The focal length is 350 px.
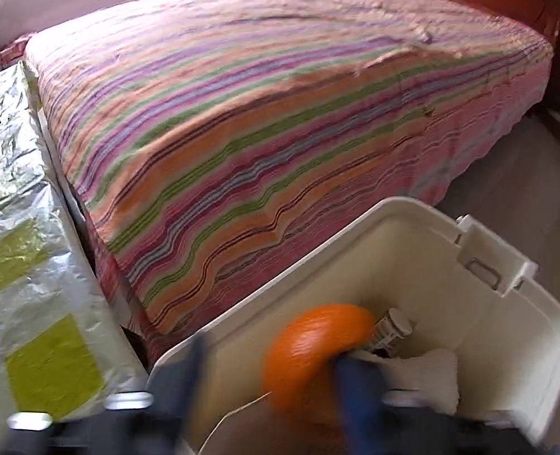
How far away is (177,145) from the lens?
0.286 meters

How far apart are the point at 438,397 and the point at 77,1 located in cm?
284.8

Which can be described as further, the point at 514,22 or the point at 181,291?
the point at 514,22

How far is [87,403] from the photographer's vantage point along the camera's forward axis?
0.432ft

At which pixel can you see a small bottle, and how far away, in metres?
(390, 327), 0.262 metres

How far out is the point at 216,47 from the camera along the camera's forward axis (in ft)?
1.533

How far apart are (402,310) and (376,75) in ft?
1.065

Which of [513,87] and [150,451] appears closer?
[150,451]

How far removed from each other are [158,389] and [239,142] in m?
0.276

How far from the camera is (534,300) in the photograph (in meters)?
0.175

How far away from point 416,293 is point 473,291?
0.050m

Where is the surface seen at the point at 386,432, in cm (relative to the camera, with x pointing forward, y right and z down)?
(6.7, 2.6, 4.7)

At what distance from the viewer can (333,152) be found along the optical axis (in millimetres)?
418

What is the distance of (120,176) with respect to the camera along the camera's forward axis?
0.275 metres

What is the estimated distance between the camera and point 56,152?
1.290 ft

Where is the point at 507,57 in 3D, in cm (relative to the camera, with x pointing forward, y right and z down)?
(74.3, 65.7, -50.0)

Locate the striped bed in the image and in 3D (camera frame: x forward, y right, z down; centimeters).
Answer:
(269,120), at (33.8, -1.1, -10.9)

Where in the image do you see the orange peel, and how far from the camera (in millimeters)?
(311,356), 104 millimeters

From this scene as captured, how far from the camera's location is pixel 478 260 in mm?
209

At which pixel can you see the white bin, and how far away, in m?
(542, 327), 0.170 m
